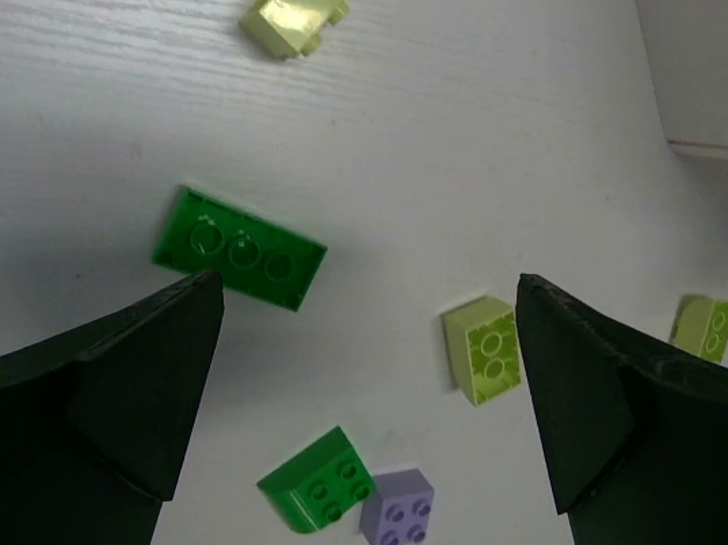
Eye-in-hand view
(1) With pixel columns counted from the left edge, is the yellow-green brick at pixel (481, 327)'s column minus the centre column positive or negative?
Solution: positive
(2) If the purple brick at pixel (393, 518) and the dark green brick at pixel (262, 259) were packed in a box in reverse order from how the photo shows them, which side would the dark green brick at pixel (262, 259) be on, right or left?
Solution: right
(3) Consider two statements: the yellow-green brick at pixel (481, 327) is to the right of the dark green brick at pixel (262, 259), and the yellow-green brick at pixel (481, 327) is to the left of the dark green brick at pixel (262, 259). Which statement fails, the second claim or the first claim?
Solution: the second claim
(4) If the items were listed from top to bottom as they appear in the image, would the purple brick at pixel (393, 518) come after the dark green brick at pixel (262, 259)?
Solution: yes
